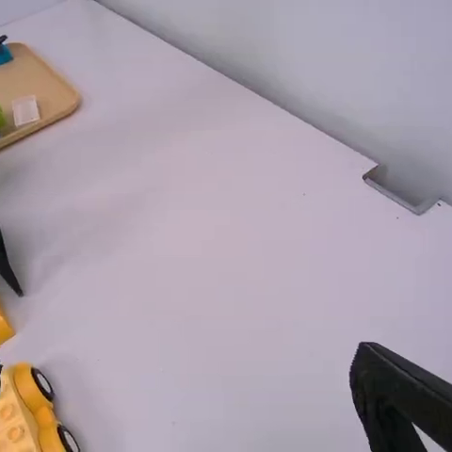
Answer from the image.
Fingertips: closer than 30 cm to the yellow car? Yes.
